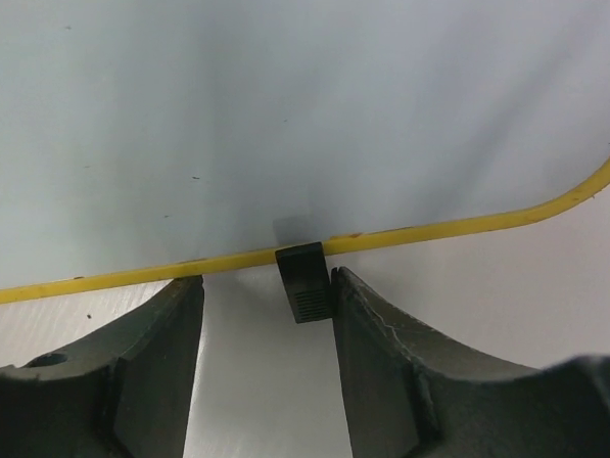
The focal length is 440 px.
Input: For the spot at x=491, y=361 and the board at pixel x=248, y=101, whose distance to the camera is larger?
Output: the board at pixel x=248, y=101
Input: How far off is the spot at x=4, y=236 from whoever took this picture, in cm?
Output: 15.6 centimetres
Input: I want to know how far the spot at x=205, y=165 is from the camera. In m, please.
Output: 0.157 metres
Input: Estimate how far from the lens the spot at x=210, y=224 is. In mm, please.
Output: 155 millimetres
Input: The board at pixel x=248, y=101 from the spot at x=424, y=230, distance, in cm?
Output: 7.7 centimetres
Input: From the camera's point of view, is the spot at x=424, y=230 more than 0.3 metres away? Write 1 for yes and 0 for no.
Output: 0
